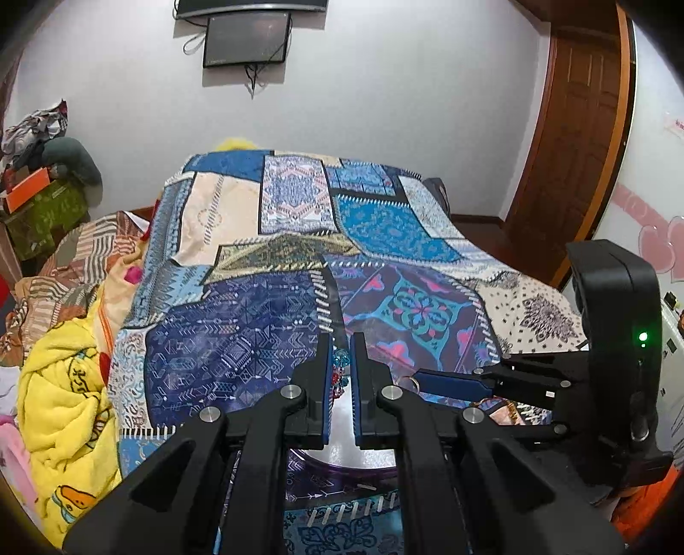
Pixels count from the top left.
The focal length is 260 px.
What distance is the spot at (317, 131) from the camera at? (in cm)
Approximately 124.4 cm

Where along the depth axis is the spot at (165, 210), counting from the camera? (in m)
Approximately 0.441 m

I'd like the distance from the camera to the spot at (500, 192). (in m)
Approximately 1.851 m

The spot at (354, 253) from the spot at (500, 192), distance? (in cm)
Approximately 206.4 cm

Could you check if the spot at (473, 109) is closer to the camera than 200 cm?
Yes

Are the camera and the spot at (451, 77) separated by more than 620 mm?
Yes

